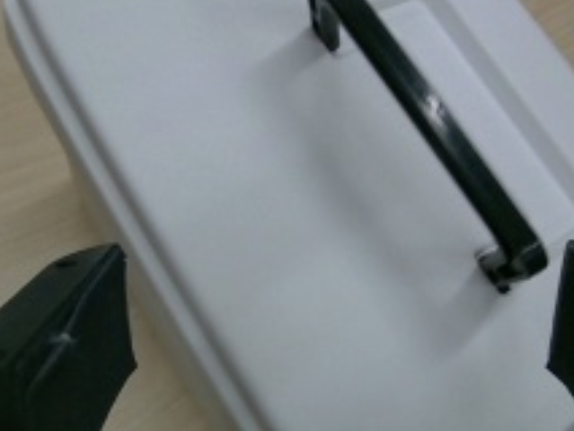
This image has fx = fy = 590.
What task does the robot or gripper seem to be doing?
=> Reaching for a handle
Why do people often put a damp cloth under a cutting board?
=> It keeps the board from sliding around while they chop.
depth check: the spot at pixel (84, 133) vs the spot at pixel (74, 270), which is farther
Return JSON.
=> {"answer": "spot at pixel (84, 133)"}
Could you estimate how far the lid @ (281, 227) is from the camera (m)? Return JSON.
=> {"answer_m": 0.178}
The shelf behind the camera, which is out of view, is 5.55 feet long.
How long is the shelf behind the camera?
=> 5.55 feet
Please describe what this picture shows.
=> A close-up, slightly blurry view of a white box-like object with a black handle on a light wooden surface, with dark gripper fingers at the left and right edges.
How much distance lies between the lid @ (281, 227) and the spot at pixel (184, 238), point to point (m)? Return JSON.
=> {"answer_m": 0.029}
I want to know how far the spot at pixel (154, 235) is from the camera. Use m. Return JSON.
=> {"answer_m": 0.169}
